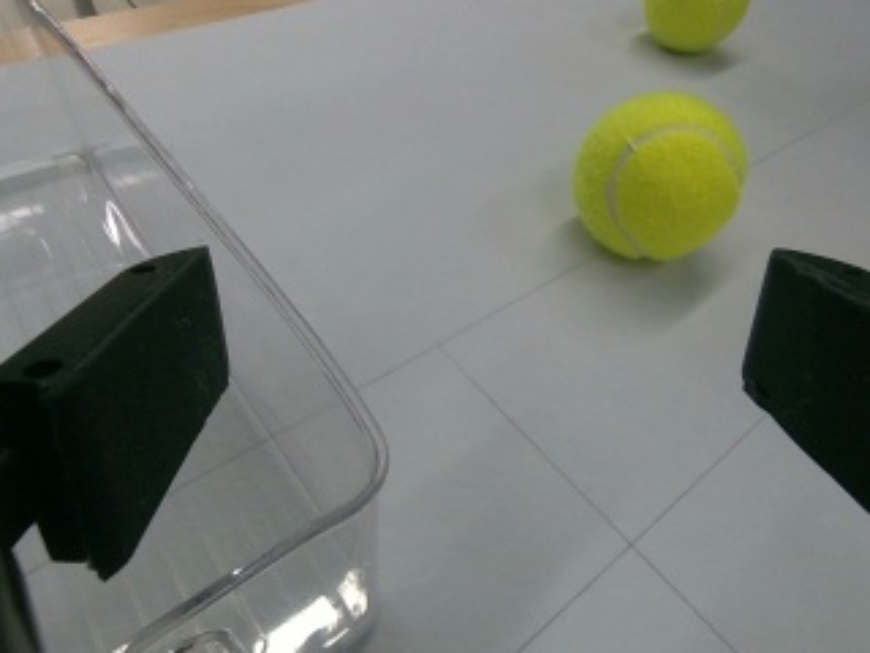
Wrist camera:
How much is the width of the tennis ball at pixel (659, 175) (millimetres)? That'd be about 62 mm.
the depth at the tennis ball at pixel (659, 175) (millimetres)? Maybe 210 mm.
